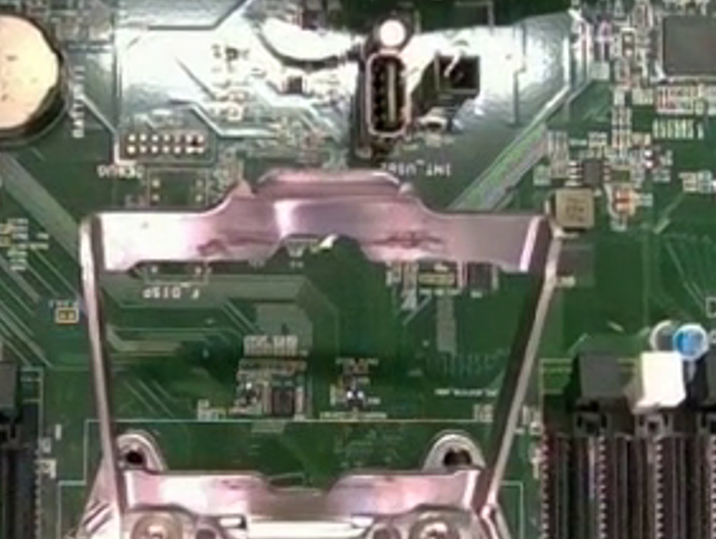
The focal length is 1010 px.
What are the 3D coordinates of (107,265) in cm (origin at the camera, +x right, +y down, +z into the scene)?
(-3.3, 0.0, 13.0)

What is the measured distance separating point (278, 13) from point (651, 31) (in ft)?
0.224

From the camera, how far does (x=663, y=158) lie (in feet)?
0.621

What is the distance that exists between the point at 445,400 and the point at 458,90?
0.054 metres

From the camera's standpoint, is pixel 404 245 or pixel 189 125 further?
pixel 189 125

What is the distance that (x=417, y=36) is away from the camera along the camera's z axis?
185 millimetres

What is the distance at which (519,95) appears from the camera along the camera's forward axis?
18.7 centimetres

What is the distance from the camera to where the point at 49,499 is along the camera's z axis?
0.549ft

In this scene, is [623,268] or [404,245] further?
[623,268]

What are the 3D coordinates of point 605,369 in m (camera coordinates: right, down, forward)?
(0.040, 0.016, 0.168)

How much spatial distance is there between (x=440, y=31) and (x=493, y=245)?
6.8 centimetres

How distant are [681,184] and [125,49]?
0.338ft

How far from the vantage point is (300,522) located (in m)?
0.168

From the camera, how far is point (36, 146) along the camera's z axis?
174mm

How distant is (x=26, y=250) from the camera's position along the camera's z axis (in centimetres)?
17.2

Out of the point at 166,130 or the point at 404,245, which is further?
the point at 166,130

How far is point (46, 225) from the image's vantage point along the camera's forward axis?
0.173 m

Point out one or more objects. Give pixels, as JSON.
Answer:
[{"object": "swung-open load plate", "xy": [316, 237]}]
